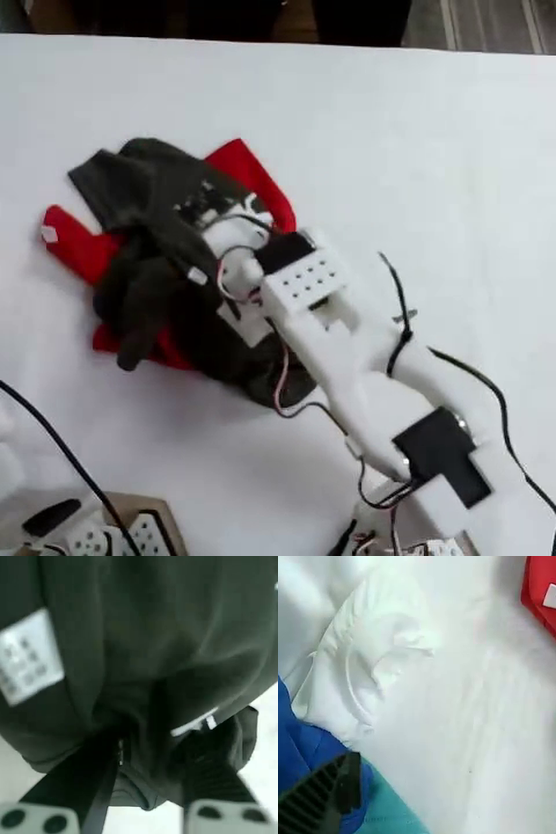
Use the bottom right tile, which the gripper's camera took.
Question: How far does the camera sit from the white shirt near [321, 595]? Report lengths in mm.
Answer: 224 mm, roughly.

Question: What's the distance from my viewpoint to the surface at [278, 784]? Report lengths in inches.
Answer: About 7.6 in.

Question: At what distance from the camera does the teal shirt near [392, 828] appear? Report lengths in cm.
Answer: About 25.7 cm.

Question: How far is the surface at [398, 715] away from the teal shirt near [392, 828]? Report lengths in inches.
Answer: Estimated: 3.1 in.

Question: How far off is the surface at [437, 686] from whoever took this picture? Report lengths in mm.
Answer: Around 264 mm.

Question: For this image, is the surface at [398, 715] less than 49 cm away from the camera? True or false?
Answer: True

